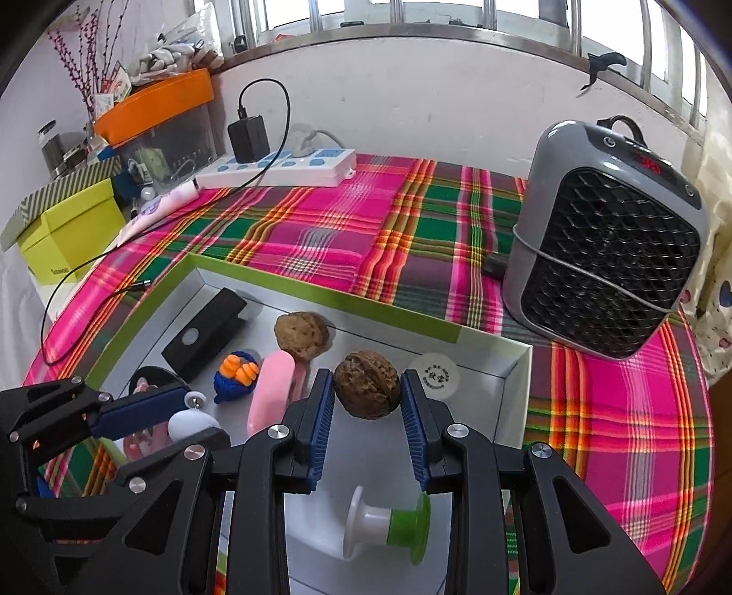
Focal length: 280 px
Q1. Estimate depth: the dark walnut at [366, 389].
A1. The camera is 10.4 cm from the dark walnut at [366, 389].

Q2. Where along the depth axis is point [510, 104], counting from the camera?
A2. It's 29.1 cm away.

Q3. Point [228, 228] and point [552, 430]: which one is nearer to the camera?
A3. It looks like point [552, 430] is nearer.

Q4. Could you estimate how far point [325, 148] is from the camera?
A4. I'd estimate 41.7 cm.

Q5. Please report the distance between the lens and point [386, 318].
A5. 14.4 cm from the camera.

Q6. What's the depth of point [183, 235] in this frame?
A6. Somewhere near 27.7 cm.

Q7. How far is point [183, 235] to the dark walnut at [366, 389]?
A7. roughly 30.0 cm

